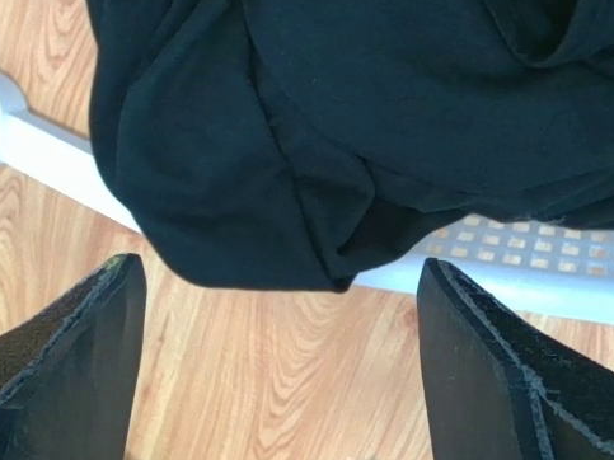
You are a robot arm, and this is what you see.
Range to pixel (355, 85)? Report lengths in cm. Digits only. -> 28.4
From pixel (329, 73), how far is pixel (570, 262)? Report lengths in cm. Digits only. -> 12.1
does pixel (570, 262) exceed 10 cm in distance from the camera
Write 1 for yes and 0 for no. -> 1
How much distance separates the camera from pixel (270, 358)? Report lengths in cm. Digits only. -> 48.0
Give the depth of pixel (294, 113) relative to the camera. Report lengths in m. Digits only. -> 0.304
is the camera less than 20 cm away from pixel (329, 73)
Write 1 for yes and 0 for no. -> 0
